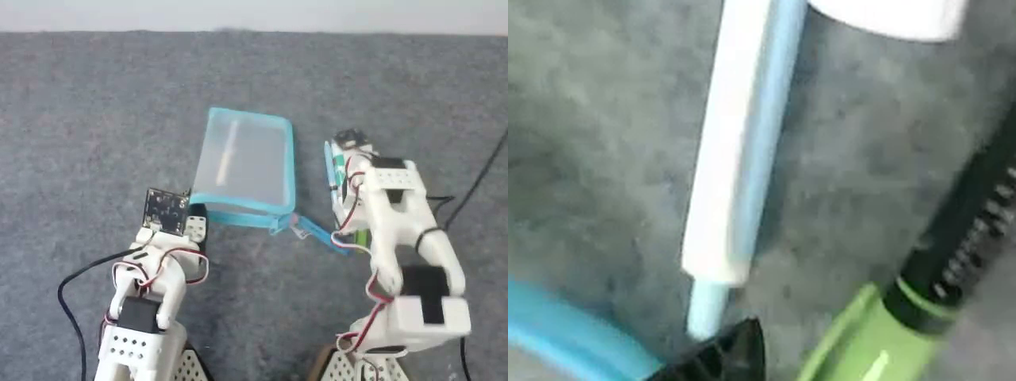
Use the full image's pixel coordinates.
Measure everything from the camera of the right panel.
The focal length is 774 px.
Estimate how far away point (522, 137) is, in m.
0.118
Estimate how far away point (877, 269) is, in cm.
12.6
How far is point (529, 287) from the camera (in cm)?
12.8
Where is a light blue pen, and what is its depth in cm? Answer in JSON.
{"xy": [743, 142], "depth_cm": 10.8}
